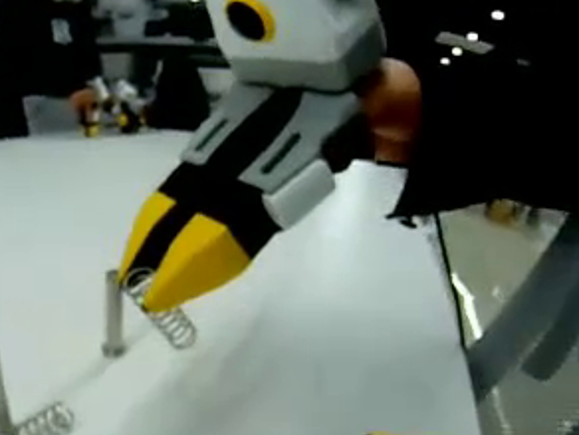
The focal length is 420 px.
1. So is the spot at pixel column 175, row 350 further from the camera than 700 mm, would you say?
No
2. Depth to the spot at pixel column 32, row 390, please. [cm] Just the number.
19.2
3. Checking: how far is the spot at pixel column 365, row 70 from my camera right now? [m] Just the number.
0.193
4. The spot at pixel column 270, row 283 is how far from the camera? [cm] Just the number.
40.9
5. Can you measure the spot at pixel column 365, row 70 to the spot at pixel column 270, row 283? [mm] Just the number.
260
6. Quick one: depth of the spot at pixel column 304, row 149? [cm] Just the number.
17.9
